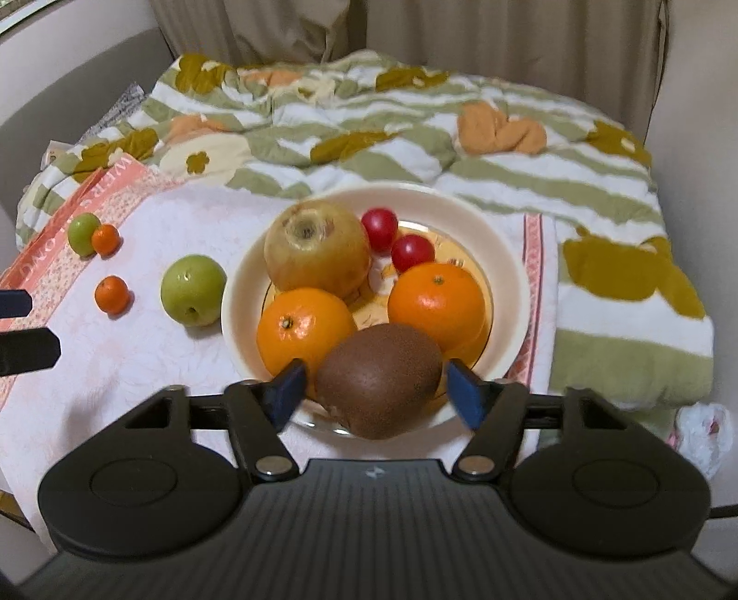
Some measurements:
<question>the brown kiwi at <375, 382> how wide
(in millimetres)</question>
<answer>42 millimetres</answer>
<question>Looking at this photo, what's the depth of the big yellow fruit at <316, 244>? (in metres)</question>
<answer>0.204 metres</answer>
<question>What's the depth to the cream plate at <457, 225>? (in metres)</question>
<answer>0.259 metres</answer>
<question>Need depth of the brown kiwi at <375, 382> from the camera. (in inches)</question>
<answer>4.8 inches</answer>
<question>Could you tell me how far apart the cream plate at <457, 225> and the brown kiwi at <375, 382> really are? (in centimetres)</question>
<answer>17.1 centimetres</answer>
